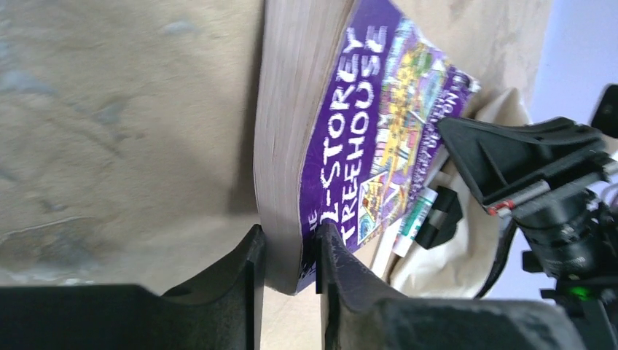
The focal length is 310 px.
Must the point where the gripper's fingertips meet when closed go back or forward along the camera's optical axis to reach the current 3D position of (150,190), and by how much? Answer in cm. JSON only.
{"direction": "back", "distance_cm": 2.6}

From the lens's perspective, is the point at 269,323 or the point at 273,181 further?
the point at 269,323

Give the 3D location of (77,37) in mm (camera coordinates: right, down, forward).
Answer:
(-68, -40, 89)

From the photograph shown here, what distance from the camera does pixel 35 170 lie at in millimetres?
93

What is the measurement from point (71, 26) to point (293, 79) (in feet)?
0.233

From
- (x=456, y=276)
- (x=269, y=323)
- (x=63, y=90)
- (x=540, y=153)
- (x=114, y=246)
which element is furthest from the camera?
(x=456, y=276)

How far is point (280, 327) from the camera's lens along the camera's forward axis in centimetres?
24.3

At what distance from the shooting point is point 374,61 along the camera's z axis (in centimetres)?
15.1

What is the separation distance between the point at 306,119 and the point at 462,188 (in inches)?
11.23

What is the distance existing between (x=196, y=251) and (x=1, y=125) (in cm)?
8.8

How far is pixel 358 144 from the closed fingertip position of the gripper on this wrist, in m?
0.057

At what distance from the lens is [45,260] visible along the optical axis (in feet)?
0.342

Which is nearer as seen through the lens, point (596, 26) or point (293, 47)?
point (293, 47)

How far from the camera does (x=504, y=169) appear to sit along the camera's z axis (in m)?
0.269

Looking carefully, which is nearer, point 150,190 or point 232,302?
point 232,302

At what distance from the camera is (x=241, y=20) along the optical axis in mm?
123

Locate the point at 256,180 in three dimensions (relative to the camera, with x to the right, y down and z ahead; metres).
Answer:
(-0.024, 0.001, 0.132)

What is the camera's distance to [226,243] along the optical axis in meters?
0.164

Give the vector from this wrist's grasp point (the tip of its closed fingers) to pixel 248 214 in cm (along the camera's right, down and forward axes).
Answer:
(-2.7, -0.6, 2.0)

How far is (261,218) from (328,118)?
5.2 centimetres

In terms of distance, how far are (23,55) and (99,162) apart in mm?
36

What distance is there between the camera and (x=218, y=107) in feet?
0.428

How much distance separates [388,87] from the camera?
0.173 meters

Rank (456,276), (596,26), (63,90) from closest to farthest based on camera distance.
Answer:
(63,90) → (456,276) → (596,26)

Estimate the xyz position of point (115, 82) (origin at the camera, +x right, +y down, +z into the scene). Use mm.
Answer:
(-64, -31, 100)

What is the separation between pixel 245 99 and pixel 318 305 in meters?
0.205

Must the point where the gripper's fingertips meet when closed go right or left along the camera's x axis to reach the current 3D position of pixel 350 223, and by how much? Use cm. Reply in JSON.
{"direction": "right", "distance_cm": 2.9}
